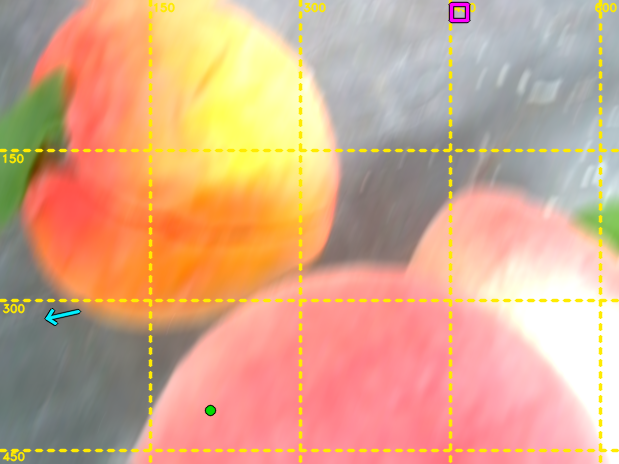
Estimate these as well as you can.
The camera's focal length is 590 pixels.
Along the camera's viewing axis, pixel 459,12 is 20.5cm out.
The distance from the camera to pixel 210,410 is 7.2cm.
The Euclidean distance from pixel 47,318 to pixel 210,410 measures 11.1cm.
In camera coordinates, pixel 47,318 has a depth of 16.7cm.
